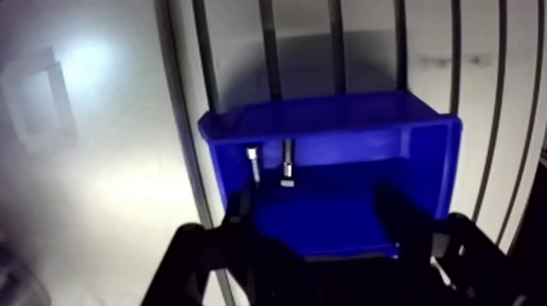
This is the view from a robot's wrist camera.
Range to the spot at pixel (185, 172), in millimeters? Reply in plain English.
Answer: 261 mm.
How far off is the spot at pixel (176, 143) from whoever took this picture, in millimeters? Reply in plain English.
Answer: It's roughly 250 mm from the lens.
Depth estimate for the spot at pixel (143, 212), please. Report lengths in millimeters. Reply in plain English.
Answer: Roughly 286 mm from the viewpoint.
